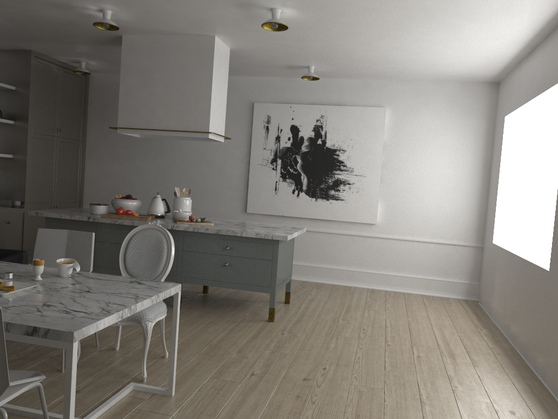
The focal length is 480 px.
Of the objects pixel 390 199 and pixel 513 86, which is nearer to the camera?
pixel 513 86

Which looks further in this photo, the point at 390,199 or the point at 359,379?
the point at 390,199

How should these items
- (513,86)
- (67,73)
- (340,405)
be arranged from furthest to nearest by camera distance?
(67,73) > (513,86) > (340,405)

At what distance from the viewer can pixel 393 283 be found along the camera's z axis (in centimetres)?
551

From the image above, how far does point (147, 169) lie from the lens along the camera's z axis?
6147 millimetres

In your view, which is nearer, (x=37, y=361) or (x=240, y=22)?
(x=37, y=361)

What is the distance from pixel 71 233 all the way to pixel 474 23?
312 centimetres

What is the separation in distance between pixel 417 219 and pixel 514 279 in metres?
1.59

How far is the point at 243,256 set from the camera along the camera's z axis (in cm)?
396

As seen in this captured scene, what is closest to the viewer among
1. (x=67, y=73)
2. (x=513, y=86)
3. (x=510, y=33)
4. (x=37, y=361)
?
(x=37, y=361)

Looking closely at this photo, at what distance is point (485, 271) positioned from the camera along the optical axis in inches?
200

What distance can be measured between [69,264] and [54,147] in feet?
12.7

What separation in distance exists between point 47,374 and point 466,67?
4.33 metres

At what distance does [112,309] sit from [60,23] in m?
3.27

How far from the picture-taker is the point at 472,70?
4.77m

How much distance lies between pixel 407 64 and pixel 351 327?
258cm

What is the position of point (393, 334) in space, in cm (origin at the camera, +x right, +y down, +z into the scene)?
(90, 99, 383)

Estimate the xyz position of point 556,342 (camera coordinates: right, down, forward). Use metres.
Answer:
(1.68, 0.80, 2.92)

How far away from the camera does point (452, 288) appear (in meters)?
5.37

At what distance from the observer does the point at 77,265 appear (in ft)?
7.95

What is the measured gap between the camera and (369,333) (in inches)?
150

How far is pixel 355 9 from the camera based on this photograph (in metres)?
3.37

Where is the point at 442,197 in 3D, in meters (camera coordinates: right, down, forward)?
(1.82, -0.13, 5.38)
